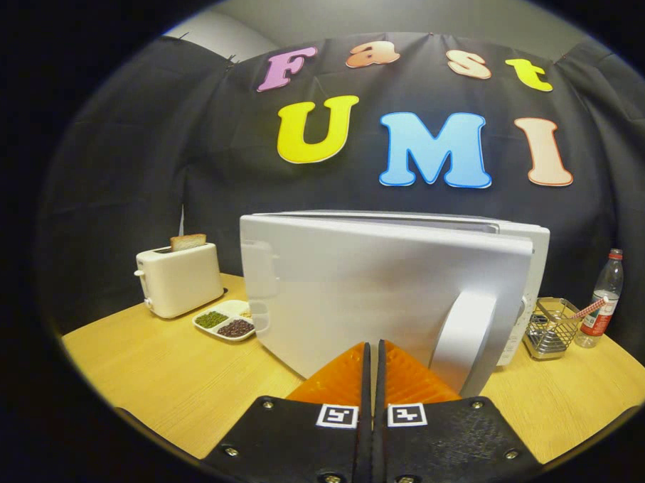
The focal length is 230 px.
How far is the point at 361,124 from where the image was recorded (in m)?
0.692

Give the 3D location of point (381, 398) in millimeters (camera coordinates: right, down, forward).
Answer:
(19, 74, 73)

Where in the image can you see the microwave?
(534,249)

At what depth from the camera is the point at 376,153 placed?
0.679 m

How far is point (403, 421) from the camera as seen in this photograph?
0.052m

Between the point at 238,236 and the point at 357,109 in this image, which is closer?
the point at 357,109

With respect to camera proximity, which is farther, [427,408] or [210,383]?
[210,383]

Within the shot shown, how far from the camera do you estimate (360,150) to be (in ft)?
2.289

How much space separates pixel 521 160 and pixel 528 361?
648mm

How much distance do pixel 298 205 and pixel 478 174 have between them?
1.920ft

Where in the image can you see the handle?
[467, 337]

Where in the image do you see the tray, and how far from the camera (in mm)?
(226, 320), 442 mm

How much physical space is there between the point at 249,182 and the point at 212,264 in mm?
404

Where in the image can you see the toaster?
(178,279)

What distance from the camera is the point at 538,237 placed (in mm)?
178

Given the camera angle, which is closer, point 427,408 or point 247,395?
point 427,408

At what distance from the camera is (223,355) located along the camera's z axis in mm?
336

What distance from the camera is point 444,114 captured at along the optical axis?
0.578 m

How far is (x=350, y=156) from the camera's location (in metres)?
0.710

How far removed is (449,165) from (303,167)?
47.5 cm

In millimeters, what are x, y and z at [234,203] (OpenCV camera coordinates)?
(-348, -167, 851)
